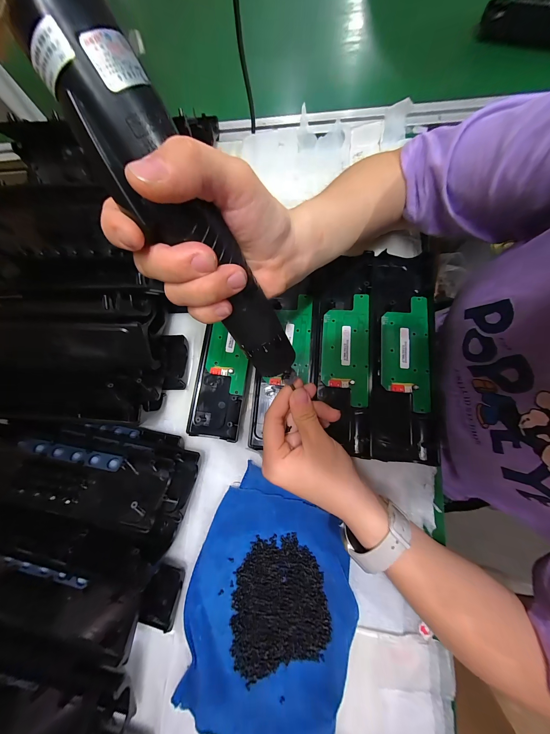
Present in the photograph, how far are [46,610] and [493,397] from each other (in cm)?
48.5

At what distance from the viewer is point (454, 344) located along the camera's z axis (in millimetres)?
273

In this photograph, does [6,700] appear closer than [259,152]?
Yes

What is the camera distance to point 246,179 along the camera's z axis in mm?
129

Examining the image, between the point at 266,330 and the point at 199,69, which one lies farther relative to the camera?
the point at 199,69

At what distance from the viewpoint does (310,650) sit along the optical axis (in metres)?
0.250

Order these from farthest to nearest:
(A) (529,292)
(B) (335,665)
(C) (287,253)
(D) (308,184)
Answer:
(D) (308,184), (B) (335,665), (A) (529,292), (C) (287,253)

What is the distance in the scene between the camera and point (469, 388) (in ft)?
0.850

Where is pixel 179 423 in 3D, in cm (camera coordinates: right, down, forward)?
(-12.0, 7.1, 32.2)

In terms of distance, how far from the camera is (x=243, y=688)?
0.834ft

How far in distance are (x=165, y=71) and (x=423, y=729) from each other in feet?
3.204

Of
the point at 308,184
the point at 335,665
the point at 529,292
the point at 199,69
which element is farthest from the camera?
the point at 199,69

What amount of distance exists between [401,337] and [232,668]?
0.391m

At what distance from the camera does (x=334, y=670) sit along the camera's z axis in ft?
0.805

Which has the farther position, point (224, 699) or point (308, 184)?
point (308, 184)

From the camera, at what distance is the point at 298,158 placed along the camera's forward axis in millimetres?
378

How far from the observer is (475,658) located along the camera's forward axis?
0.210 m

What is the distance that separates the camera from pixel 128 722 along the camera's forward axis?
0.254 m

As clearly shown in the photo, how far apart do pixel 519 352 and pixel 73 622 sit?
481 mm

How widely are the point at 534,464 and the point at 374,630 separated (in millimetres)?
221

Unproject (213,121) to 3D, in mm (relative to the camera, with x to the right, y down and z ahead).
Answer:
(-99, -390, 410)

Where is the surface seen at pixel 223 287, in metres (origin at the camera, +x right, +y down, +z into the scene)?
(-0.028, -0.043, 0.141)

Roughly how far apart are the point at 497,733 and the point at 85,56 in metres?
0.704
